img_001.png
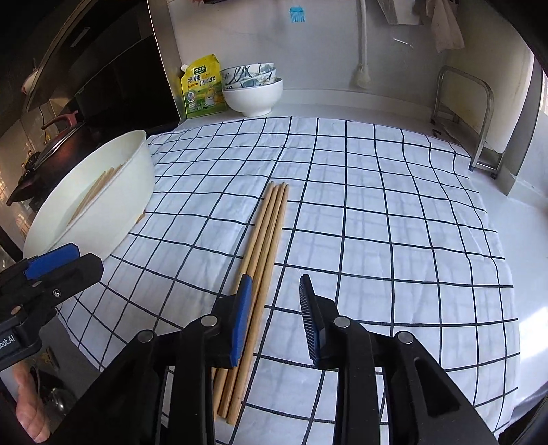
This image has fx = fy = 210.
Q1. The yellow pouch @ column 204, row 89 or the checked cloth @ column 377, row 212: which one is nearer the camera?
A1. Of the yellow pouch @ column 204, row 89 and the checked cloth @ column 377, row 212, nearest the camera position is the checked cloth.

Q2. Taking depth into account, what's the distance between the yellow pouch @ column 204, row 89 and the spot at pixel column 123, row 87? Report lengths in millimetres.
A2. Between the yellow pouch @ column 204, row 89 and the spot at pixel column 123, row 87, the distance is 277 mm.

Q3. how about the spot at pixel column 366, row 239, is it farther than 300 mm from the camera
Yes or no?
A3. no

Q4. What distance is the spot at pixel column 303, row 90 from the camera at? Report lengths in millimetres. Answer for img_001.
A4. From the lens, the spot at pixel column 303, row 90 is about 425 mm away.

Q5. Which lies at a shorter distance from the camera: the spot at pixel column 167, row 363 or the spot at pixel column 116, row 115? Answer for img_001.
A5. Depth-wise, of the spot at pixel column 167, row 363 and the spot at pixel column 116, row 115, the nearer is the spot at pixel column 167, row 363.

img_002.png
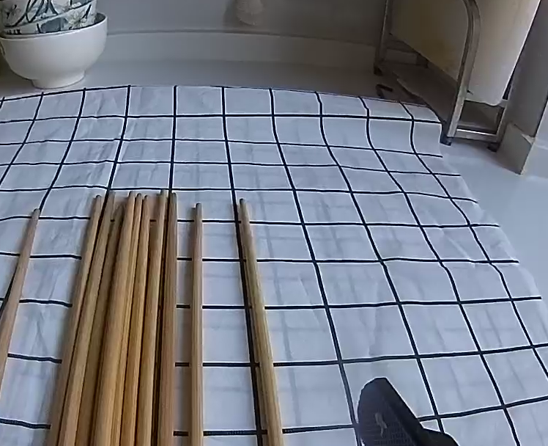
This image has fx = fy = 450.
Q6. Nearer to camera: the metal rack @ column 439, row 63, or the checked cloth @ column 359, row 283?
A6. Measured from the camera, the closer of the metal rack @ column 439, row 63 and the checked cloth @ column 359, row 283 is the checked cloth.

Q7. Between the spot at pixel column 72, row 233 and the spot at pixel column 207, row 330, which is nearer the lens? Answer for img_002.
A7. For the spot at pixel column 207, row 330 versus the spot at pixel column 72, row 233, closer to the camera is the spot at pixel column 207, row 330.

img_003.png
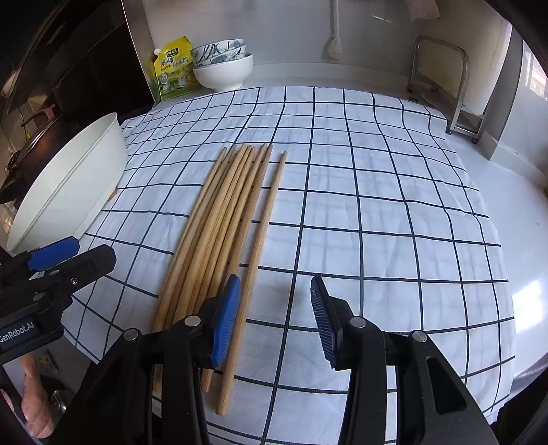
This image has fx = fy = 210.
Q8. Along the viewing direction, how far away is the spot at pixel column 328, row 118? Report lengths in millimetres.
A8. The spot at pixel column 328, row 118 appears at a camera distance of 260 mm.

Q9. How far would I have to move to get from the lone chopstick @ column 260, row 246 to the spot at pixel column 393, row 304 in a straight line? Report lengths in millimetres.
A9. The 3D distance between the lone chopstick @ column 260, row 246 and the spot at pixel column 393, row 304 comes to 104 mm.

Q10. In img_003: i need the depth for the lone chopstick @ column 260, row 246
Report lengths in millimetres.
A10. The z-distance from the camera to the lone chopstick @ column 260, row 246 is 154 mm.

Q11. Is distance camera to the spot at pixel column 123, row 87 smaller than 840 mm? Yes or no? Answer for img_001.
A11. yes

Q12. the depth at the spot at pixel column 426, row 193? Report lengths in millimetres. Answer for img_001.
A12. The camera sees the spot at pixel column 426, row 193 at a depth of 211 mm.

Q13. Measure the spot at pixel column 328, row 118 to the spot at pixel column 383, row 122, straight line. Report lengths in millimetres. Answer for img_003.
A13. The spot at pixel column 383, row 122 lies at a distance from the spot at pixel column 328, row 118 of about 86 mm.

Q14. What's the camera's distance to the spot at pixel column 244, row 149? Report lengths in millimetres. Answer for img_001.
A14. By my estimate, the spot at pixel column 244, row 149 is 314 mm from the camera.

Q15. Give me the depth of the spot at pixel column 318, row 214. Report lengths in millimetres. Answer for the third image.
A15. The camera sees the spot at pixel column 318, row 214 at a depth of 169 mm.

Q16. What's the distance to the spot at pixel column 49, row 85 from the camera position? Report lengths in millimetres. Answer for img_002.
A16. The distance from the camera to the spot at pixel column 49, row 85 is 479 mm.

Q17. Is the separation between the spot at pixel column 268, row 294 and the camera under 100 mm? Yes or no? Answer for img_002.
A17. no

